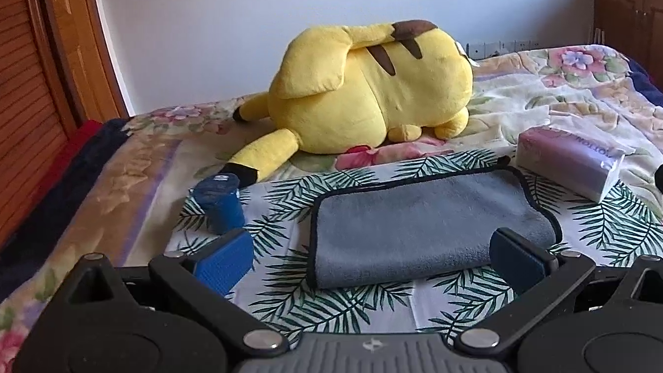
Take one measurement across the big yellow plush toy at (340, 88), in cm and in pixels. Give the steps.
True size: about 21.6 cm
Opposite edges: (326, 25), (354, 146)
Size in pixels = sqrt((354 - 326)^2 + (146 - 25)^2) = 124 px
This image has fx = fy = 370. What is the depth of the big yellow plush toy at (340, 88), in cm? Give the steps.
Depth = focal length * true size / size in pixels = 370 * 21.6 / 124 = 64.5 cm
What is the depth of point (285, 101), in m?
0.600
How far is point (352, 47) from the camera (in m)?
0.621
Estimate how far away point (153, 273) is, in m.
0.082
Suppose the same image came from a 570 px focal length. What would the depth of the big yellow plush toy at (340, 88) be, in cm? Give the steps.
Depth = focal length * true size / size in pixels = 570 * 21.6 / 124 = 99.3 cm
